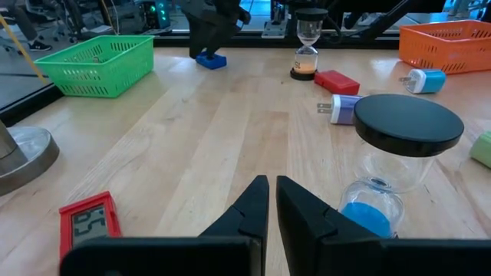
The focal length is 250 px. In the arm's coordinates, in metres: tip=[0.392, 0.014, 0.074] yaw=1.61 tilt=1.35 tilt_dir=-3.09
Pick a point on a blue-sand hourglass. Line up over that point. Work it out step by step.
Blue-sand hourglass: at (408, 127)
Where the gripper would land: below the image
Offset right in the image: about 0.061 m
Offset up in the image: about 0.013 m
Image right, in the arm's axes = (cos(yaw), sin(yaw)) = (cos(1.61), sin(1.61)) = (-0.039, 0.999)
Image up, in the arm's axes = (-sin(yaw), cos(yaw)) = (-0.999, -0.039)
Move = offset right * image right + offset up * image up = 0.061 * (-0.039, 0.999) + 0.013 * (-0.999, -0.039) = (-0.015, 0.060) m
New position = tip + move = (0.392, 0.014) + (-0.015, 0.060) = (0.377, 0.074) m
Length of the move = sqrt((-0.015)^2 + 0.060^2) = 0.062 m
Lined up before the move (within 0.02 m)? 0.062 >= 0.02, so no
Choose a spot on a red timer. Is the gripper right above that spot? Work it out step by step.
Red timer: at (89, 218)
Where the gripper would land: below the image
Offset right in the image: about -0.129 m
Offset up in the image: about 0.038 m
Image right, in the arm's axes = (cos(yaw), sin(yaw)) = (cos(1.61), sin(1.61)) = (-0.039, 0.999)
Image up, in the arm's axes = (-sin(yaw), cos(yaw)) = (-0.999, -0.039)
Move = offset right * image right + offset up * image up = -0.129 * (-0.039, 0.999) + 0.038 * (-0.999, -0.039) = (-0.033, -0.130) m
New position = tip + move = (0.392, 0.014) + (-0.033, -0.130) = (0.359, -0.116) m
Length of the move = sqrt((-0.033)^2 + (-0.130)^2) = 0.134 m
Lined up (within 0.02 m)? 0.134 >= 0.02, so no
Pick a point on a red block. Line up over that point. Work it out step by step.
Red block: at (331, 80)
Where the gripper would land: below the image
Offset right in the image: about 0.106 m
Offset up in the image: about 0.265 m
Image right, in the arm's axes = (cos(yaw), sin(yaw)) = (cos(1.61), sin(1.61)) = (-0.039, 0.999)
Image up, in the arm's axes = (-sin(yaw), cos(yaw)) = (-0.999, -0.039)
Move = offset right * image right + offset up * image up = 0.106 * (-0.039, 0.999) + 0.265 * (-0.999, -0.039) = (-0.269, 0.096) m
New position = tip + move = (0.392, 0.014) + (-0.269, 0.096) = (0.123, 0.110) m
Length of the move = sqrt((-0.269)^2 + 0.096^2) = 0.286 m
Lined up before the move (within 0.02 m)? 0.286 >= 0.02, so no
